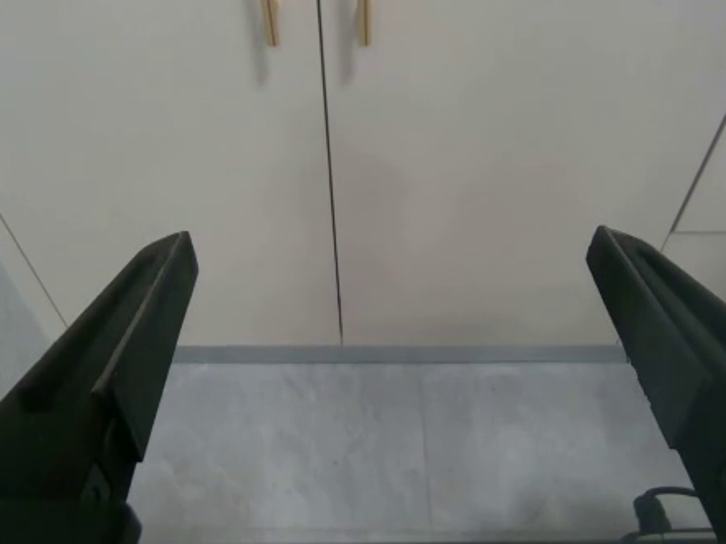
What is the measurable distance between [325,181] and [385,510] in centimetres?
45.6

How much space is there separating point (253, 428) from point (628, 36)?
70.4 cm

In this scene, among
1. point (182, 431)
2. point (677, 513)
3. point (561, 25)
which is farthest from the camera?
point (182, 431)

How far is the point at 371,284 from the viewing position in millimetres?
707

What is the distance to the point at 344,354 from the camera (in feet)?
2.85

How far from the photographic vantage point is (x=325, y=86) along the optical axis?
0.52 meters

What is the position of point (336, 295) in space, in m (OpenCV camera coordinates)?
(-0.035, 0.033, 0.723)

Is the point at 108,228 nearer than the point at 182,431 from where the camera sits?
Yes

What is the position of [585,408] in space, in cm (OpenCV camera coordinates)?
(35.2, 21.6, 83.3)

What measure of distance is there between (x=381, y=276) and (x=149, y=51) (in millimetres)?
371

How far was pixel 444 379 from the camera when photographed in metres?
0.88

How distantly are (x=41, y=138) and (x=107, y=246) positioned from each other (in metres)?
0.15

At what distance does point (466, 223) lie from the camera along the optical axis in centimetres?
63.7

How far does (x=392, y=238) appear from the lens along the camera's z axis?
654 mm

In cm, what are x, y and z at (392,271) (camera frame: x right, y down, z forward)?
(3.9, -0.1, 69.1)

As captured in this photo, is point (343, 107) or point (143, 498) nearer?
point (343, 107)

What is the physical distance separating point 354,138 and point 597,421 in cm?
58.5

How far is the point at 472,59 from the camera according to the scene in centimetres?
50.2

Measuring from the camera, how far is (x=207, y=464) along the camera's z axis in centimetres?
77.8

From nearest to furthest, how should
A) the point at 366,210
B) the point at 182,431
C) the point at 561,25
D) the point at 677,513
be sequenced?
the point at 561,25
the point at 366,210
the point at 677,513
the point at 182,431

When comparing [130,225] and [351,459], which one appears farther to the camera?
[351,459]

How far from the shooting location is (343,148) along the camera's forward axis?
1.865 ft

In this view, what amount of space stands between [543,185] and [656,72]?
15.4 centimetres
